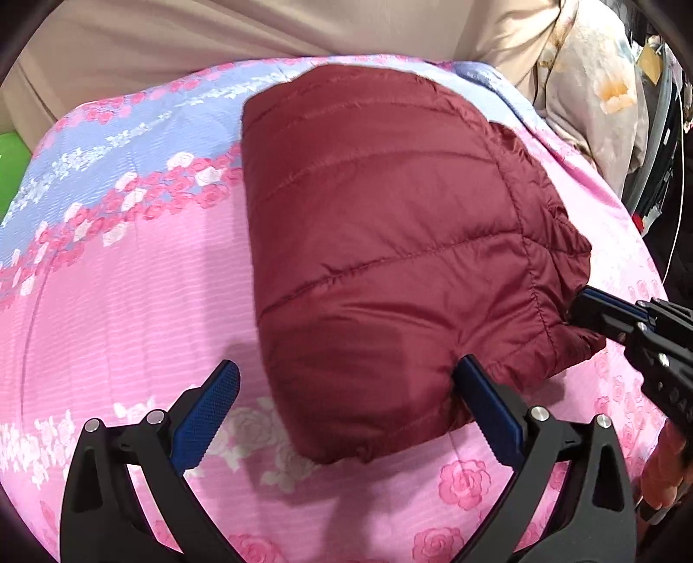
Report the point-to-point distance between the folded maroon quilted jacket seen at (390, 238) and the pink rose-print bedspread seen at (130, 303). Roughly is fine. 9 inches
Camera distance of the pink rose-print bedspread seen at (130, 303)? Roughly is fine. 7 inches
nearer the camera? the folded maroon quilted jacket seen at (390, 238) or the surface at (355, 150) the folded maroon quilted jacket seen at (390, 238)
